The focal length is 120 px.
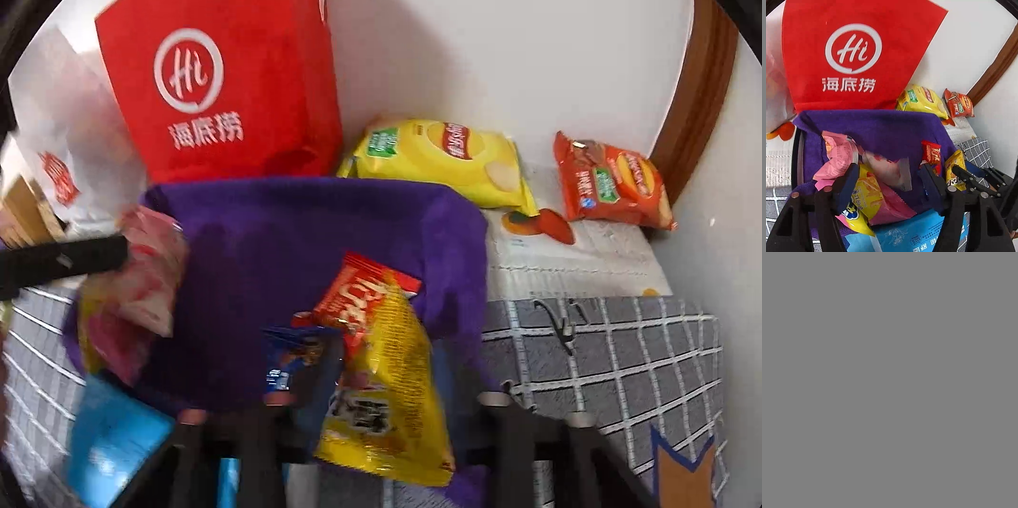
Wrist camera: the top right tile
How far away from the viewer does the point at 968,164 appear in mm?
200

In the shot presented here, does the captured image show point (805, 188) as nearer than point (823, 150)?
Yes

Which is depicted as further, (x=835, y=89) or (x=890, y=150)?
(x=890, y=150)

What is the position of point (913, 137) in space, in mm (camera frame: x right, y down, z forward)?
(50, 27, 273)

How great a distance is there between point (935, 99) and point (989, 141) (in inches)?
15.48

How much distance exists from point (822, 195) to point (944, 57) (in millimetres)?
426

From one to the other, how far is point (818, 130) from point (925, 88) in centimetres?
33.4

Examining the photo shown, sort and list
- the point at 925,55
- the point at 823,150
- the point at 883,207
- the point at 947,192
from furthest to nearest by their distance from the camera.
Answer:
the point at 925,55, the point at 823,150, the point at 883,207, the point at 947,192

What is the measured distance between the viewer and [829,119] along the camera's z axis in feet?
0.69

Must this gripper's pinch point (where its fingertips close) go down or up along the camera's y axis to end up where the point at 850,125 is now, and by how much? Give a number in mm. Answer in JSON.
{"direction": "up", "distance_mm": 46}

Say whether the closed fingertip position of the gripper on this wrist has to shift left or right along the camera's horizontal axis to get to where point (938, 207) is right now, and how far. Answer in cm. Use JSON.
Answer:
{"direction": "right", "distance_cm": 3.5}

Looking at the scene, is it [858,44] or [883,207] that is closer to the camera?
[883,207]

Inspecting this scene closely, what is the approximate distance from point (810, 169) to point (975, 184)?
0.881 ft

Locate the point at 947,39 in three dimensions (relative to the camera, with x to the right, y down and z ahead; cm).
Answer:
(16.3, -25.7, 25.4)

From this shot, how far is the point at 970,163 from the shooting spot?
0.646ft

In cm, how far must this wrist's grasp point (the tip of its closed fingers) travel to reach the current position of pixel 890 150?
10.7

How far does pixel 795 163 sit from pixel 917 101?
0.31 m

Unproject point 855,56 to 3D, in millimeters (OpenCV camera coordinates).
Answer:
(-54, -106, 153)

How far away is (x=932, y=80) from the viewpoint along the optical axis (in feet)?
1.27

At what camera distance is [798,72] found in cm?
13.0

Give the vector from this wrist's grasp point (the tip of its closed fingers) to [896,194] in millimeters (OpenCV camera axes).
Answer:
(9, 44, 9)

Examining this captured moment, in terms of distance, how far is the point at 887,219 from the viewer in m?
0.11

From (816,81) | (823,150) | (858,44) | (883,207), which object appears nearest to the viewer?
(883,207)

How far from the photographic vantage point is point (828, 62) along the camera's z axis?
143mm

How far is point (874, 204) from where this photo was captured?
0.10 metres

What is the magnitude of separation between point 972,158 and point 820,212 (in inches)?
15.78

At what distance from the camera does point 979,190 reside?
12.5 centimetres
